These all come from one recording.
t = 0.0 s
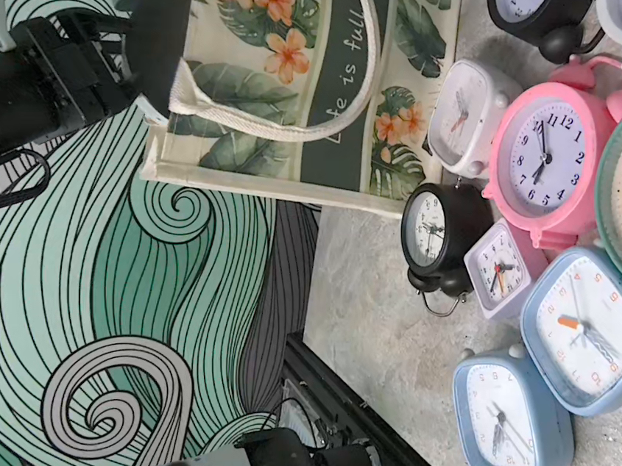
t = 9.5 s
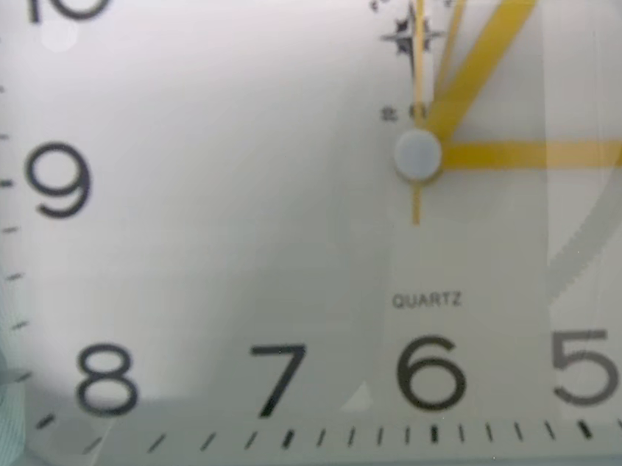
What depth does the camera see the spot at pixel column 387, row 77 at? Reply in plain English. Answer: It's roughly 0.070 metres from the lens.
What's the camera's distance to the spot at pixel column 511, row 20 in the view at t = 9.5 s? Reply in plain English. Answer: Close to 0.064 metres.
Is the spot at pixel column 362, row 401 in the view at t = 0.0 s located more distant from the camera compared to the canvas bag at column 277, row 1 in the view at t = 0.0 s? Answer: yes
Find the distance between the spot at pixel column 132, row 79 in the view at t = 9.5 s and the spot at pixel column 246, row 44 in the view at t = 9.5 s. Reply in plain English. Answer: Around 0.018 metres, point to point.
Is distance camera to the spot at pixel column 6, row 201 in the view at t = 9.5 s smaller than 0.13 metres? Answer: yes
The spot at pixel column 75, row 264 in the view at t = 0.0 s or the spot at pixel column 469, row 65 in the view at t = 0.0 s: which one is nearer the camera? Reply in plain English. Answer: It's the spot at pixel column 469, row 65 in the view at t = 0.0 s.
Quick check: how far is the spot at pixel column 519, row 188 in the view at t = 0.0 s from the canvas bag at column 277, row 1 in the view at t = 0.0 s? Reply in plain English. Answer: It's about 0.242 metres.
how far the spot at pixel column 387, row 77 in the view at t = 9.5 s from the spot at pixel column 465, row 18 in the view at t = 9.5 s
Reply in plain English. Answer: Around 0.013 metres, point to point.
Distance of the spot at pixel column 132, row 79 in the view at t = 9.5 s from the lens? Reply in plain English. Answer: It's roughly 0.081 metres from the lens.
